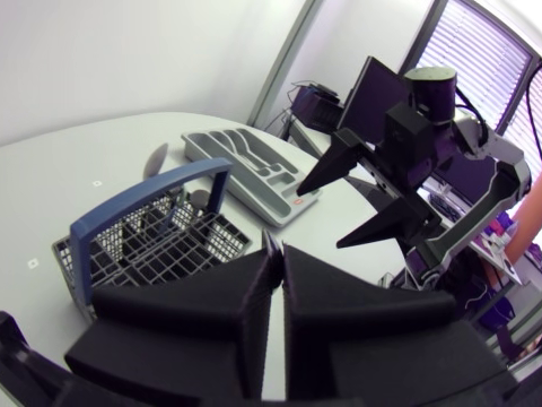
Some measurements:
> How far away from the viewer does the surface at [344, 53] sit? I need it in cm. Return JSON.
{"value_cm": 185}
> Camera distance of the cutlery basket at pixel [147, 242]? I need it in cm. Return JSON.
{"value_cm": 27}
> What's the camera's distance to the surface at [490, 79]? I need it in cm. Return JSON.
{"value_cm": 163}
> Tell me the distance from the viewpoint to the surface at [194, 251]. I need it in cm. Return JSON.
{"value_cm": 29}
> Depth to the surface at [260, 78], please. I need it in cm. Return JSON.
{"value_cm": 132}
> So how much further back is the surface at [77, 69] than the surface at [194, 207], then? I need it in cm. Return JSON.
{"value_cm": 11}
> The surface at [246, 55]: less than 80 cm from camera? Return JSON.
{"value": false}
